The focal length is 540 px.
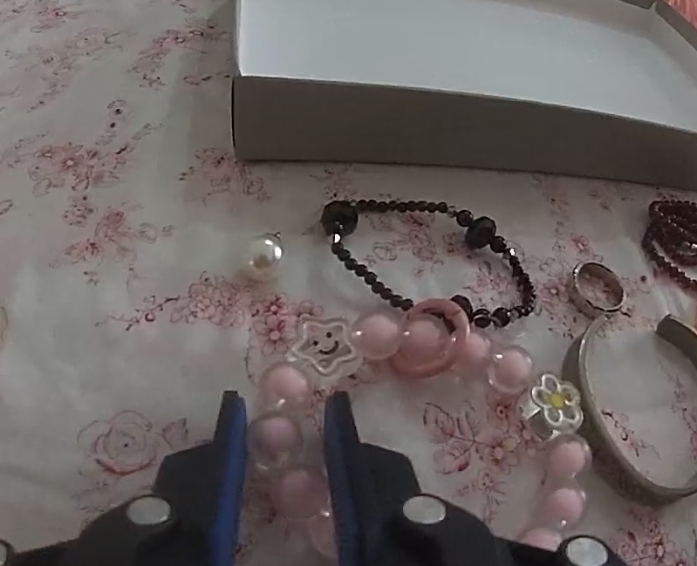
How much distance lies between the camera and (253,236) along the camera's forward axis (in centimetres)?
16.2

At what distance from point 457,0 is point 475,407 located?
27.1cm

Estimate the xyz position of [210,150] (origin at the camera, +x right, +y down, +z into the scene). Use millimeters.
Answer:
(-49, -48, 185)

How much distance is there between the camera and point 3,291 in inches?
5.34

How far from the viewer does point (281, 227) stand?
0.546 ft

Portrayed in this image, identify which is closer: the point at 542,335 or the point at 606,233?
the point at 542,335

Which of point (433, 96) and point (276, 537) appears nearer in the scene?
point (276, 537)

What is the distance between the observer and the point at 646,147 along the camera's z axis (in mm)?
194

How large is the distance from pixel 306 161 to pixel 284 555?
130 mm

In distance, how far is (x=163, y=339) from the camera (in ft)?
0.446

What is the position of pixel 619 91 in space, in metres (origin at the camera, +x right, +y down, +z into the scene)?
(0.159, -0.108, 0.267)

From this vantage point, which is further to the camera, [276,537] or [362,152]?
[362,152]

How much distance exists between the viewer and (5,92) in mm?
195

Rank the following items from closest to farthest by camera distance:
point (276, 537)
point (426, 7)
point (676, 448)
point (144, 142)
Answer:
1. point (276, 537)
2. point (676, 448)
3. point (144, 142)
4. point (426, 7)

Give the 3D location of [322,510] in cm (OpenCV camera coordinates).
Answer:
(-0.5, 5.2, 11.4)

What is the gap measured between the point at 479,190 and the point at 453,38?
0.400ft

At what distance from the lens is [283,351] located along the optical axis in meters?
0.140

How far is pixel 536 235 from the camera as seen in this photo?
0.182 metres

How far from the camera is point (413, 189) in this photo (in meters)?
0.186

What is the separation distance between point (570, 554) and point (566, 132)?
158 mm

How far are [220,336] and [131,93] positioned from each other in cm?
12.5

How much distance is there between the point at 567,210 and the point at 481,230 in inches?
1.94

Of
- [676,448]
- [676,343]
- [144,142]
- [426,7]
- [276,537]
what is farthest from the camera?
[426,7]
